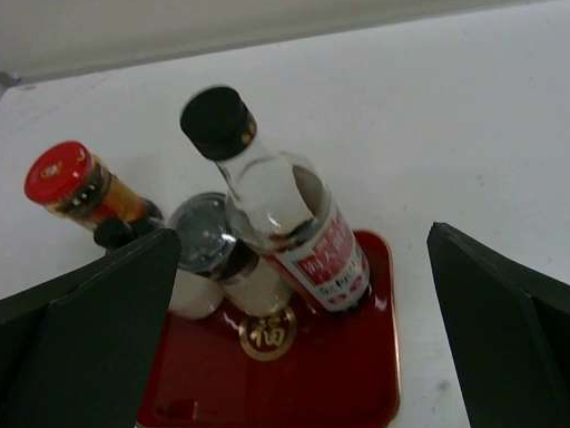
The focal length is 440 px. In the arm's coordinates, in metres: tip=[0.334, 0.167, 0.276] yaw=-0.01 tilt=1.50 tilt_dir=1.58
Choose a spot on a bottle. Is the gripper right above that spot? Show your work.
Bottle: pixel (282, 208)
Going straight down, the gripper lands at: (405, 380)
Offset right in the picture ≈ -0.038 m
Offset up in the picture ≈ 0.061 m
Picture right, in the arm's axes = (cos(yaw), sin(yaw)) = (cos(-0.01), sin(-0.01)) = (1.000, -0.010)
Picture up, in the arm's axes = (-sin(yaw), cos(yaw)) = (0.010, 1.000)
Move = offset right · picture right + offset up · picture up = -0.038 · (1.000, -0.010) + 0.061 · (0.010, 1.000) = (-0.037, 0.061) m
New position = tip + move = (0.334, 0.167) + (-0.037, 0.061) = (0.297, 0.228) m
Length of the move = √((-0.037)² + 0.061²) = 0.071 m
Lined up (within 0.02 m)? 0.071 ≥ 0.02, so no
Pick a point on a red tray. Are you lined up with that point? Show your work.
Red tray: pixel (328, 381)
Going straight down, the gripper lands at: (405, 380)
Offset right in the picture ≈ -0.062 m
Offset up in the picture ≈ 0.002 m
Picture right, in the arm's axes = (cos(yaw), sin(yaw)) = (cos(-0.01), sin(-0.01)) = (1.000, -0.010)
Picture up, in the arm's axes = (-sin(yaw), cos(yaw)) = (0.010, 1.000)
Move = offset right · picture right + offset up · picture up = -0.062 · (1.000, -0.010) + 0.002 · (0.010, 1.000) = (-0.062, 0.003) m
New position = tip + move = (0.334, 0.167) + (-0.062, 0.003) = (0.272, 0.170) m
Length of the move = √((-0.062)² + 0.003²) = 0.062 m
Lined up (within 0.02 m)? 0.062 ≥ 0.02, so no
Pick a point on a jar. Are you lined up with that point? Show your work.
Jar: pixel (68, 181)
Going straight down, the gripper lands at: (405, 380)
Offset right in the picture ≈ -0.257 m
Offset up in the picture ≈ 0.151 m
Picture right, in the arm's axes = (cos(yaw), sin(yaw)) = (cos(-0.01), sin(-0.01)) = (1.000, -0.010)
Picture up, in the arm's axes = (-sin(yaw), cos(yaw)) = (0.010, 1.000)
Move = offset right · picture right + offset up · picture up = -0.257 · (1.000, -0.010) + 0.151 · (0.010, 1.000) = (-0.255, 0.154) m
New position = tip + move = (0.334, 0.167) + (-0.255, 0.154) = (0.079, 0.321) m
Length of the move = √((-0.255)² + 0.154²) = 0.298 m
Lined up (within 0.02 m)? 0.298 ≥ 0.02, so no
